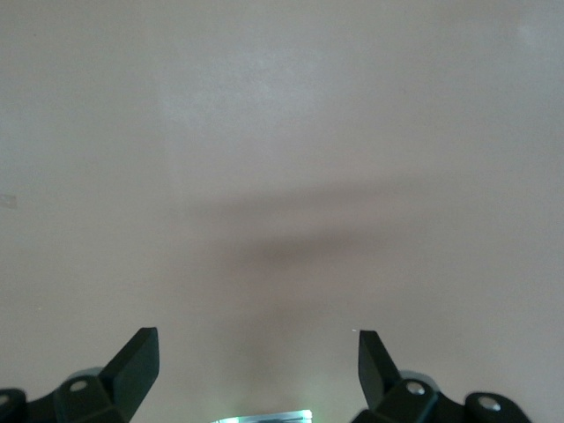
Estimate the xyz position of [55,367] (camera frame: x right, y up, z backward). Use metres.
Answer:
(-0.423, -0.288, -0.626)

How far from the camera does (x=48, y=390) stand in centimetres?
63.7

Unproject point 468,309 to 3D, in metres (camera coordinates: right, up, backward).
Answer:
(0.332, -0.175, -0.611)

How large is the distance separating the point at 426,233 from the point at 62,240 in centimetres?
61.7

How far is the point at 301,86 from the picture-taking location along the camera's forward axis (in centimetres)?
52.0

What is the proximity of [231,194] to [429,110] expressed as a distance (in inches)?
13.40

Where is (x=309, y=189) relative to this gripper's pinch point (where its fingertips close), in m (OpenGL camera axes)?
(0.052, 0.099, -0.393)

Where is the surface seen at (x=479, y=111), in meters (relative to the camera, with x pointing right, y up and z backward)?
(0.308, 0.160, -0.532)

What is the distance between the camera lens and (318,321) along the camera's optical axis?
61.1cm

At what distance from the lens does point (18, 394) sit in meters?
0.156

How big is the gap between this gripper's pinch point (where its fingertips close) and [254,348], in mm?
497

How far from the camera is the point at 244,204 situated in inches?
22.06

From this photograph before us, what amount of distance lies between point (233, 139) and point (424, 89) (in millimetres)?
306

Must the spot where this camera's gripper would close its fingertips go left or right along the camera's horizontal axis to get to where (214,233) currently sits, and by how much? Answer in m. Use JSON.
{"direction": "left", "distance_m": 0.106}

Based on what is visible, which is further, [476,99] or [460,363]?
[460,363]

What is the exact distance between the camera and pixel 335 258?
585 millimetres

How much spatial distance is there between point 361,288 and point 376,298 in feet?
0.110

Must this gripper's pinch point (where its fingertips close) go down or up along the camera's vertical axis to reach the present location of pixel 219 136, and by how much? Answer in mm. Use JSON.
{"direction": "up", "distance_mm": 180}

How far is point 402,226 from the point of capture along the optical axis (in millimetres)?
573

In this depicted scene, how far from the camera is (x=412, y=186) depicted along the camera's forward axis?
1.832ft

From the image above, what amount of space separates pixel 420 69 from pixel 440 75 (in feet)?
0.105

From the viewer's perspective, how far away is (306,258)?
0.584m

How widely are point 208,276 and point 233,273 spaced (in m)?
0.043

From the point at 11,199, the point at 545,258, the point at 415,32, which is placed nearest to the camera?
the point at 415,32

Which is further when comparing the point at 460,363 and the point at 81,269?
the point at 460,363

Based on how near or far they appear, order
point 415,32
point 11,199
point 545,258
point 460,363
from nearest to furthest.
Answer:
point 415,32
point 11,199
point 545,258
point 460,363
